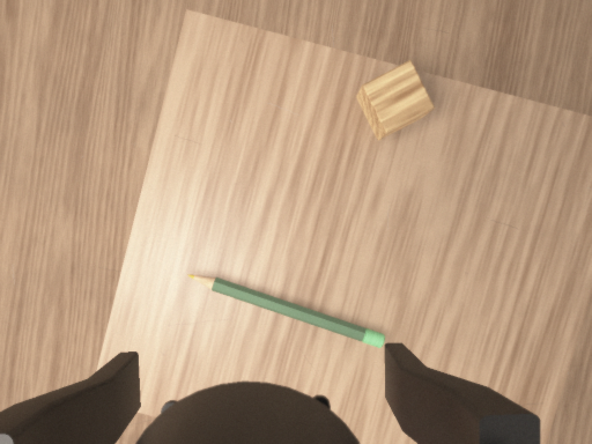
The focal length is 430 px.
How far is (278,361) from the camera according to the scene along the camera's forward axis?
31.3cm

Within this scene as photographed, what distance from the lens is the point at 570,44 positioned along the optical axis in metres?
0.300

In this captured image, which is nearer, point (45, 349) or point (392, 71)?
point (392, 71)

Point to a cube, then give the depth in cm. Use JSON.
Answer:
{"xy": [394, 100], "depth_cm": 27.0}

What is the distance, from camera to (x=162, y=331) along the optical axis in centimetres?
31.4

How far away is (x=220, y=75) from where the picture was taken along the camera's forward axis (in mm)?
305

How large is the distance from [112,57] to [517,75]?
286 millimetres

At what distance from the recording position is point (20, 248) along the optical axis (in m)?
0.315

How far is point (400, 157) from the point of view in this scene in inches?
12.02

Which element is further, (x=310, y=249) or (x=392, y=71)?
(x=310, y=249)

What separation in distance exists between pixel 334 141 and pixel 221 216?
0.097 metres

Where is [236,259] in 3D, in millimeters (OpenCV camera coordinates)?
(-43, 27, 311)

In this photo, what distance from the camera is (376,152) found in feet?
1.002

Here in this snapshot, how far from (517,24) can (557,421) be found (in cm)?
28.4

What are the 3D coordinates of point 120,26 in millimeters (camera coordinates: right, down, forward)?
(-124, -139, 306)

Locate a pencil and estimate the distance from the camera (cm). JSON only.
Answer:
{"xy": [291, 310], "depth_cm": 30.2}

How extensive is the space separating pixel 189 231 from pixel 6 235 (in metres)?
0.134

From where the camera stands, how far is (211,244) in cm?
31.1
